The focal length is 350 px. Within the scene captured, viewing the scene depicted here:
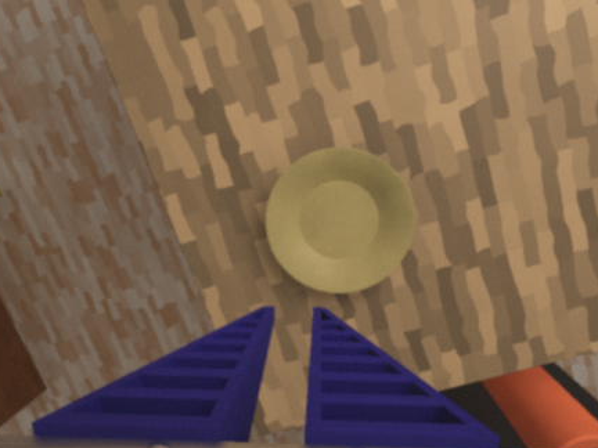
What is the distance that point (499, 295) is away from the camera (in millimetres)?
375

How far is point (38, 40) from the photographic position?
1239 millimetres

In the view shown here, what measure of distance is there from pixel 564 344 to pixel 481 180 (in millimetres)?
215

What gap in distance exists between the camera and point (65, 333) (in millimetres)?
1435

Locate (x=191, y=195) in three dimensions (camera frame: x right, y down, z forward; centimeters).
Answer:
(-11.6, -3.0, 38.4)

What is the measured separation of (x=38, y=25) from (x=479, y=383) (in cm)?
171.3

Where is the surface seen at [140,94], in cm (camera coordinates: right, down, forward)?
(-16.3, -13.3, 37.0)

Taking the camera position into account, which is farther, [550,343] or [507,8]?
[550,343]

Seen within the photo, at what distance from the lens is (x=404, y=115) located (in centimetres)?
35.1

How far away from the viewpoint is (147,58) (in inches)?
14.29

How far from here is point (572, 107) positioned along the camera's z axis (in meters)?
0.336

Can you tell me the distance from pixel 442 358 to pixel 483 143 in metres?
0.244

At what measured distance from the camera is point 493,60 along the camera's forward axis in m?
0.335

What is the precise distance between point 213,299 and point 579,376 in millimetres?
1564

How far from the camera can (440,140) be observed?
0.352 meters
